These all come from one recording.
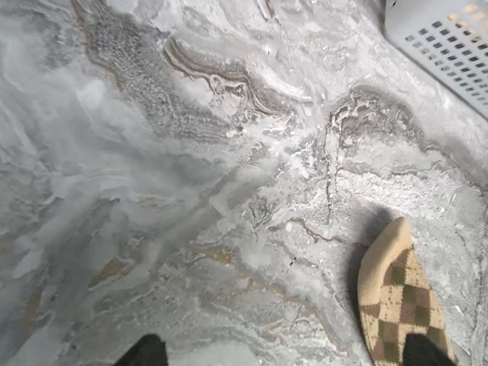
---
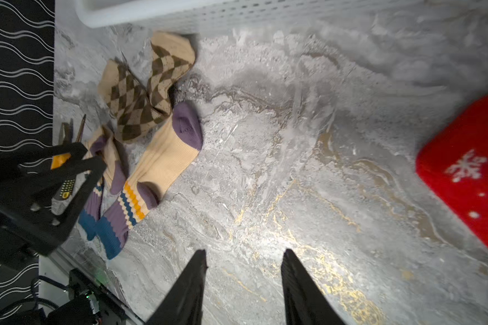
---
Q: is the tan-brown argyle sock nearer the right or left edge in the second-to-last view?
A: right
